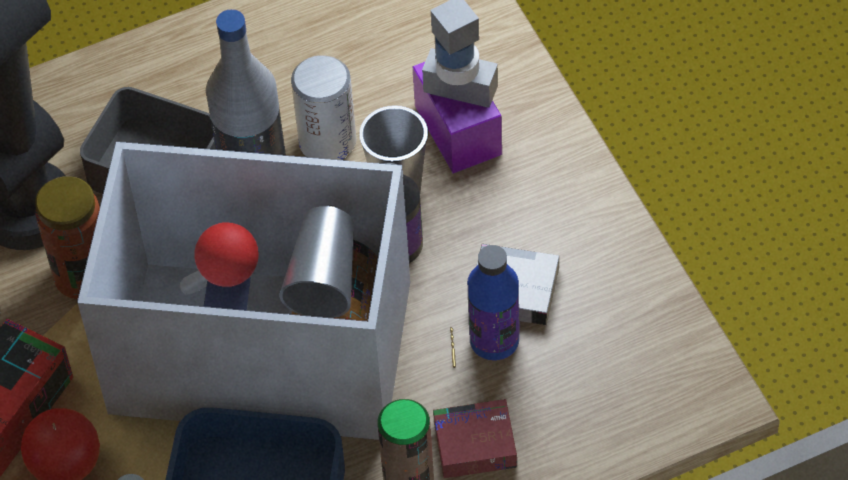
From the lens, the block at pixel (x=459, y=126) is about 286 centimeters away.
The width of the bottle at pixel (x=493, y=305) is 5 centimeters.
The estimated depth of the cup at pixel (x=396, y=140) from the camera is 288 centimeters.
